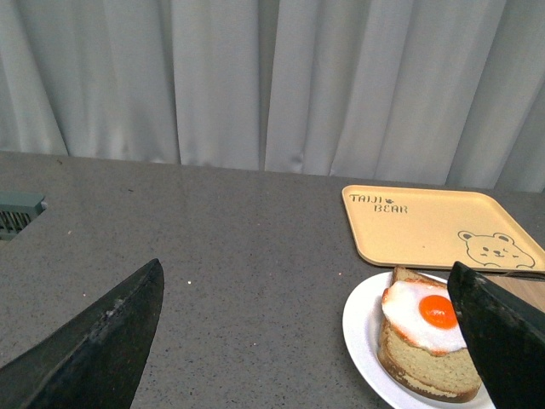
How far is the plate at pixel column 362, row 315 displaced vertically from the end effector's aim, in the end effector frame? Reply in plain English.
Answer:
That's 238 mm down, gripper frame.
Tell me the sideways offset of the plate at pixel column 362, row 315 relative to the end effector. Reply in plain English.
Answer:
Looks like 98 mm right.
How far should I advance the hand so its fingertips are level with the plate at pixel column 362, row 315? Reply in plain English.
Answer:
206 mm forward.
